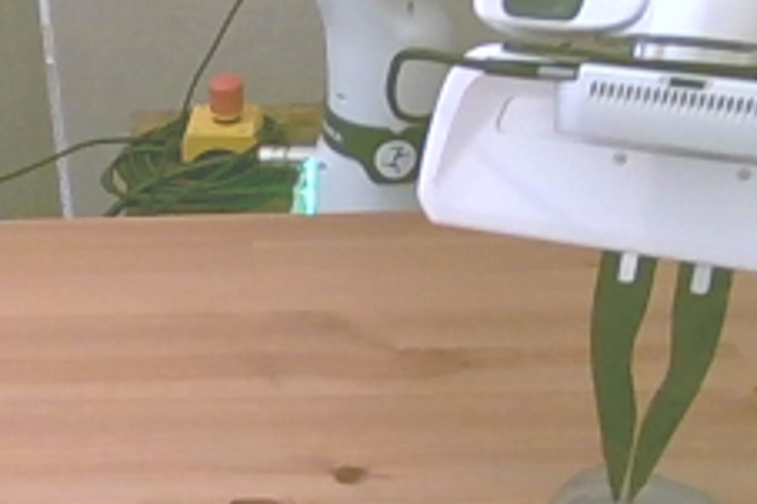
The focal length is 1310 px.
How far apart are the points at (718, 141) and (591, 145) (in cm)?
4.6
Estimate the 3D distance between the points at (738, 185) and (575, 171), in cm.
6.0
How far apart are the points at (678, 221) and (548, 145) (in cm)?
5.8
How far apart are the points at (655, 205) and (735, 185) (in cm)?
2.9
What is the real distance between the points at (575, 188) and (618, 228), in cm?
2.3
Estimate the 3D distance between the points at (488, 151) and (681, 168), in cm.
7.4
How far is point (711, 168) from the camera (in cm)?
50.0
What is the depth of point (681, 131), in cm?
50.5
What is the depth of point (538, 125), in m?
0.526
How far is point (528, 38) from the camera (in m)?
0.514
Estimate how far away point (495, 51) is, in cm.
51.9
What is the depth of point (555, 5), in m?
0.502
